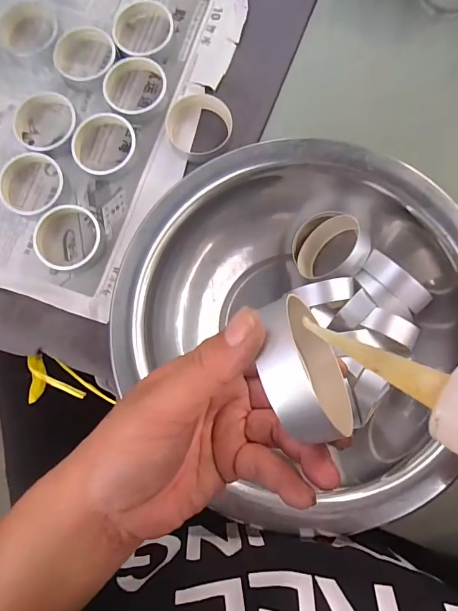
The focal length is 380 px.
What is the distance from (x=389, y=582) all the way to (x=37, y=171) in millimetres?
451

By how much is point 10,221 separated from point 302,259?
294 mm

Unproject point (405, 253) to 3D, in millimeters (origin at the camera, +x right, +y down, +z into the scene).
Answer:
(160, -47, 348)

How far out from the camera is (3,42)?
40.4cm

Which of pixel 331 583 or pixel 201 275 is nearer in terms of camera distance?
pixel 331 583

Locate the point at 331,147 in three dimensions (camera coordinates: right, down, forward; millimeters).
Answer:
(87, -135, 327)

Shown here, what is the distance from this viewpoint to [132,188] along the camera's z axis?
1.274ft

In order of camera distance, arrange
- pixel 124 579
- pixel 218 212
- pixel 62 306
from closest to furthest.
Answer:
pixel 124 579, pixel 218 212, pixel 62 306

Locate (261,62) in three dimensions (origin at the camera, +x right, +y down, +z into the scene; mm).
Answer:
(34, -255, 402)

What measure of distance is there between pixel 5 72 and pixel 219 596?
506 mm

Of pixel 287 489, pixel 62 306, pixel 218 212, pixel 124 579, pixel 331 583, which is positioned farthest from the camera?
pixel 62 306

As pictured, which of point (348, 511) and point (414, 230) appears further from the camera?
point (414, 230)

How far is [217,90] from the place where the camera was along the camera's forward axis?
1.307 ft

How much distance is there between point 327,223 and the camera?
1.162ft

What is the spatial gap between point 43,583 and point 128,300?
0.19 meters

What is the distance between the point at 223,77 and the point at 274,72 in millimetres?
55

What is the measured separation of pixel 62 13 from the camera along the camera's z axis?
1.326ft

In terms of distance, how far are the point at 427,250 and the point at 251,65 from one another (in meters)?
0.26

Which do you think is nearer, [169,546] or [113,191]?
[169,546]

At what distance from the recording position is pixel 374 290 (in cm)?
31.4

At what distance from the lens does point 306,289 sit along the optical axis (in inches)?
13.03

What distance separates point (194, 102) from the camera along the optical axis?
39.2cm

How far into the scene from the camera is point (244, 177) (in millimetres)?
329
